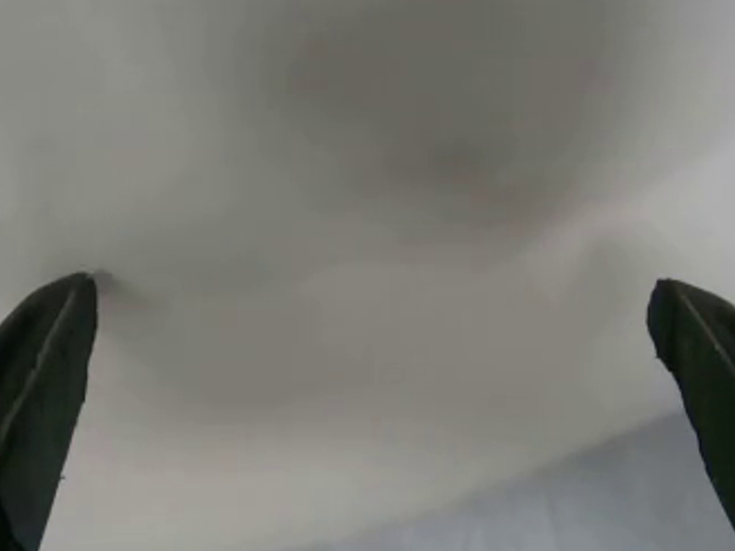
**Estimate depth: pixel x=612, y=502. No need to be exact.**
64 centimeters.

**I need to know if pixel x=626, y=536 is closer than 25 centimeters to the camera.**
No.

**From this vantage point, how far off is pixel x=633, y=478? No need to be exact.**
63 centimeters.

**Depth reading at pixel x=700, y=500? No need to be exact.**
60 centimeters.

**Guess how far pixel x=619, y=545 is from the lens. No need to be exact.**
63 centimeters.

